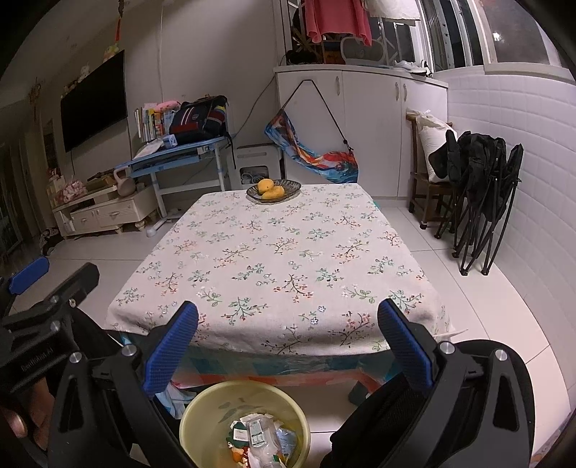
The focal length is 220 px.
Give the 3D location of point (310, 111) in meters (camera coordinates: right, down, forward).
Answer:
(0.137, -0.797, 1.182)

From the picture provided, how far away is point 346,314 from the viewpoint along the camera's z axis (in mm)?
239

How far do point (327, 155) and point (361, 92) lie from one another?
0.487 m

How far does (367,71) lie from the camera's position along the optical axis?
1010 mm

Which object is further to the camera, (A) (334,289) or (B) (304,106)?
(B) (304,106)

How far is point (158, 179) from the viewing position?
5.224 ft

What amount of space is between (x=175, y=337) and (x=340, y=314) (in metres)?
0.198

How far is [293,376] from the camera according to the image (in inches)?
12.94

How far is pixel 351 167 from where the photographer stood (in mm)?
1305

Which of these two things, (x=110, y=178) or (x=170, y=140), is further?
(x=110, y=178)

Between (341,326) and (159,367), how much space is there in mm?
210

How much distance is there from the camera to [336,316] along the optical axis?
0.239m

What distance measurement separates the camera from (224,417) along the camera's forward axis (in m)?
0.357

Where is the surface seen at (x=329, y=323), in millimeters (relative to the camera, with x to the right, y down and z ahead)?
(47, 93, 237)

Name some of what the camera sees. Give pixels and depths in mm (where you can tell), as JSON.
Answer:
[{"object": "blue desk", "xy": [173, 155], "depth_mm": 1107}, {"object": "clear bottle", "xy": [259, 437]}, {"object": "table", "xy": [274, 252], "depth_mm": 374}, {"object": "yellow plastic bin", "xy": [202, 414], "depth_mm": 297}]

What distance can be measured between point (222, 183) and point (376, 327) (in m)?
1.436

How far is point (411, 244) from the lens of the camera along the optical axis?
108.5 centimetres

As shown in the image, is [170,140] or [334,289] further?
[170,140]
